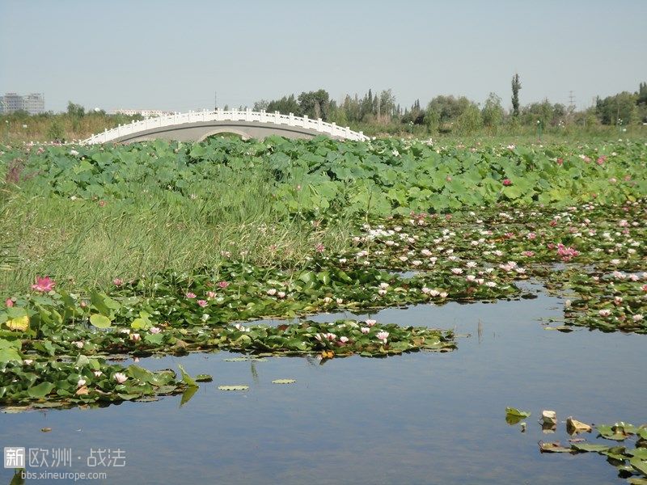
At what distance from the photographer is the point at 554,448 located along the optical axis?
4.94 meters

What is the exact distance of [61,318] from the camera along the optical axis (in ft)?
25.1

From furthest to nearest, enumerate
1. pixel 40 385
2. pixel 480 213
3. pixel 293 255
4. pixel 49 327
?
pixel 480 213
pixel 293 255
pixel 49 327
pixel 40 385

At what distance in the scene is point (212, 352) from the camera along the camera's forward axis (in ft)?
23.6

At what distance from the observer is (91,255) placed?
9.82 metres

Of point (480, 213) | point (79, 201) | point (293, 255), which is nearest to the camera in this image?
point (293, 255)

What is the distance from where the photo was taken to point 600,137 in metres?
64.7

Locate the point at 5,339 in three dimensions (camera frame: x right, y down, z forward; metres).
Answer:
(-2.45, 0.75, 6.86)

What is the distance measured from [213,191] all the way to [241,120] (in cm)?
3643

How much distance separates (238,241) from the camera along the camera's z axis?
11539 mm

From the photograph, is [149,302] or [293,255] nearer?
[149,302]

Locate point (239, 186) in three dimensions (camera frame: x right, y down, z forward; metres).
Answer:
(-1.34, -0.90, 14.25)

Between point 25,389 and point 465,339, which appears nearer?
point 25,389

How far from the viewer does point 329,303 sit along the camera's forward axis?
29.3 feet

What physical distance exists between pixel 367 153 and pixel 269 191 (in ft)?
18.2

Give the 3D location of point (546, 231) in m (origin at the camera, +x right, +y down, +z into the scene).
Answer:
(3.59, -0.18, 14.34)

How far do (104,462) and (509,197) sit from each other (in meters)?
15.7

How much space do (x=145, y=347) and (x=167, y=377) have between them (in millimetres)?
1061

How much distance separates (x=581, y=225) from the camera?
49.3ft

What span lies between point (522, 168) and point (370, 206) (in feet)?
17.0

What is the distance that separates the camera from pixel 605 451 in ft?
16.0

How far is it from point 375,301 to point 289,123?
3974 centimetres

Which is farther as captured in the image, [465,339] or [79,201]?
[79,201]
